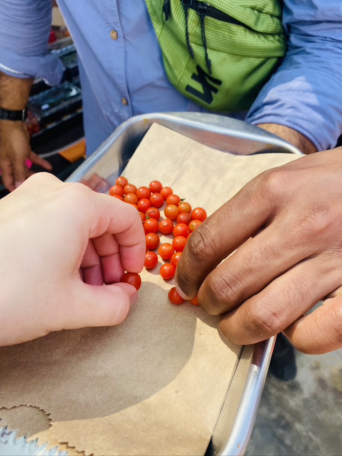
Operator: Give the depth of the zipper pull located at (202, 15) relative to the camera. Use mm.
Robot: Roughly 530mm.
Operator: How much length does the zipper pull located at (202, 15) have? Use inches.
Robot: around 3.3in
